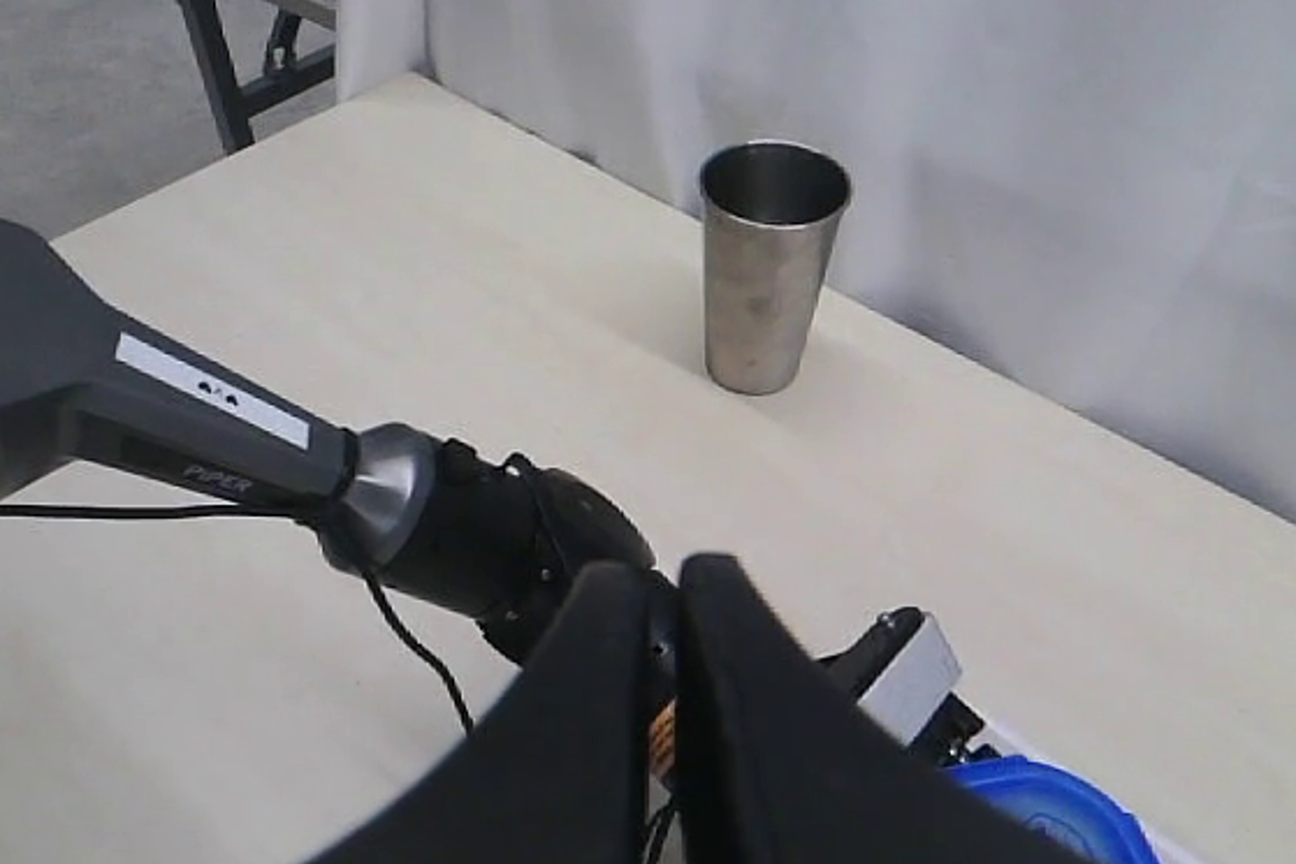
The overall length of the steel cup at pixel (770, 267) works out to 0.158 m.
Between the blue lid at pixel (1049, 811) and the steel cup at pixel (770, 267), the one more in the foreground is the blue lid.
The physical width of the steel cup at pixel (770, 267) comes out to 0.073 m.
